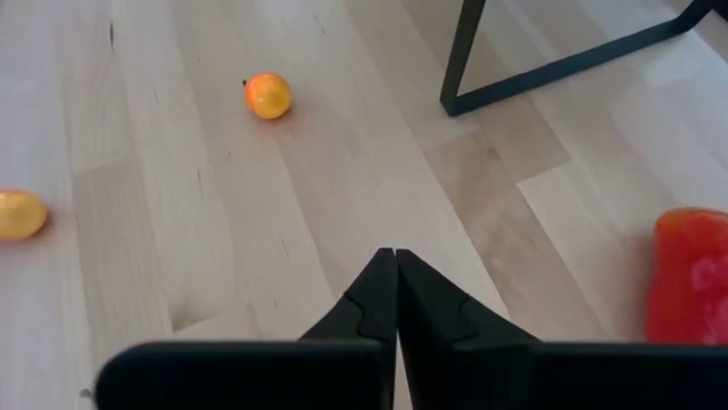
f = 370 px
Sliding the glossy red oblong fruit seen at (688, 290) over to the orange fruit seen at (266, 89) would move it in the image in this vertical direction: up.
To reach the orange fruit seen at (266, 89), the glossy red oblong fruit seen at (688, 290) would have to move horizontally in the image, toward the left.
